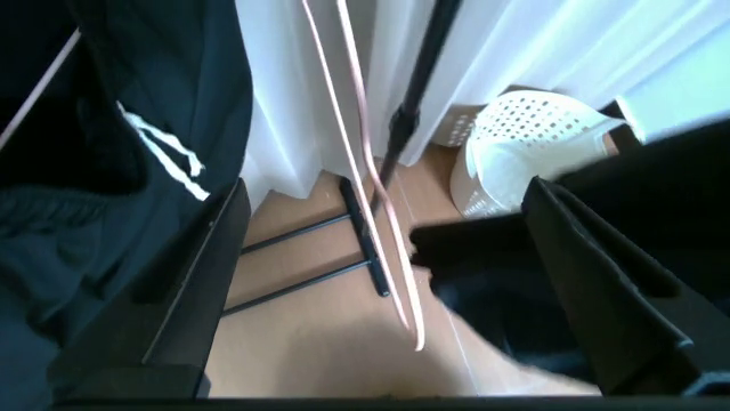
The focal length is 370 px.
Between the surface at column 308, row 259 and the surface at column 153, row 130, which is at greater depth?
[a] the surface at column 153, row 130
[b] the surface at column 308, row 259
[b] the surface at column 308, row 259
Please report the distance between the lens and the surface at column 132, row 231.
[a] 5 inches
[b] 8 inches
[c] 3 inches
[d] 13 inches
[d] 13 inches
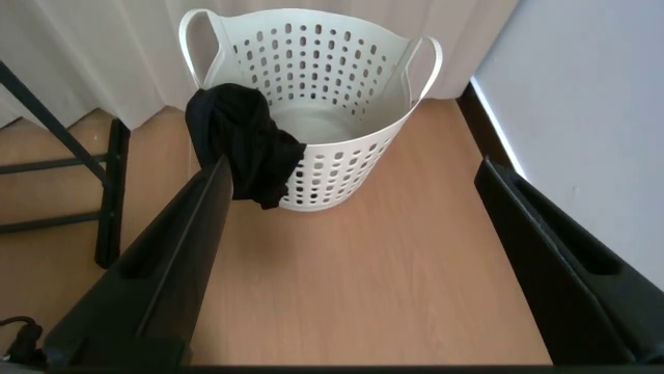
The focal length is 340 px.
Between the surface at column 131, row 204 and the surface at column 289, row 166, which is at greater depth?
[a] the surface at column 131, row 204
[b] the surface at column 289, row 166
[a] the surface at column 131, row 204
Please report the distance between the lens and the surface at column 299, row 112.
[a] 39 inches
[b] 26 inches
[a] 39 inches
